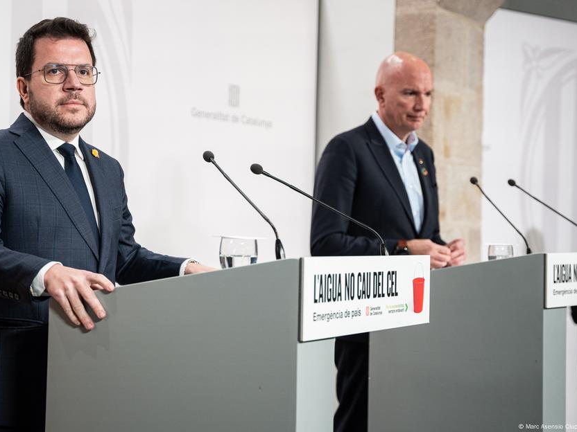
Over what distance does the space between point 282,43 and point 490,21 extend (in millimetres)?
1635

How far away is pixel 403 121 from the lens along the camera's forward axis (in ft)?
10.1

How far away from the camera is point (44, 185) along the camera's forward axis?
178cm

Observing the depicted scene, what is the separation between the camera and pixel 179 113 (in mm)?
3727

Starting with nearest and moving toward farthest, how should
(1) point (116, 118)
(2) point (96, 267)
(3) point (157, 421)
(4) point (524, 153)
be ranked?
(3) point (157, 421) < (2) point (96, 267) < (1) point (116, 118) < (4) point (524, 153)

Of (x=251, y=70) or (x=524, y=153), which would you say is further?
(x=524, y=153)

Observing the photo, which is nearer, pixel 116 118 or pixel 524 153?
pixel 116 118

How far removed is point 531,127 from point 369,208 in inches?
111

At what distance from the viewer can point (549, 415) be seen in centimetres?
222

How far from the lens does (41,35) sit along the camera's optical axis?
1946 millimetres

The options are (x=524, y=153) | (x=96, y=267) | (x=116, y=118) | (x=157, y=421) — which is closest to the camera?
(x=157, y=421)

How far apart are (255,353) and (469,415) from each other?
1.09 m

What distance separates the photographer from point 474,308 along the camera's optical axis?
7.48ft

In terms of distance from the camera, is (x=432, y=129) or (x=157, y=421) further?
(x=432, y=129)

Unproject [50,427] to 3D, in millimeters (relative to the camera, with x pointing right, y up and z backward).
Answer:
(-506, -451, -1599)

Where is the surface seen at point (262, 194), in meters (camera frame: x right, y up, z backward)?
(-0.15, 0.12, -4.21)

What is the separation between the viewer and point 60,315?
155 centimetres

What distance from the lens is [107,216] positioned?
191 centimetres

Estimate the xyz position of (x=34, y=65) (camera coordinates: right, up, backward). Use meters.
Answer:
(-0.66, 0.39, -1.95)

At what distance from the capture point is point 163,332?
1.50 meters

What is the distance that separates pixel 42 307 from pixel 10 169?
0.33 m

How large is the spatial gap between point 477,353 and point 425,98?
1.24 meters

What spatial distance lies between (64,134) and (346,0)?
3.04 meters
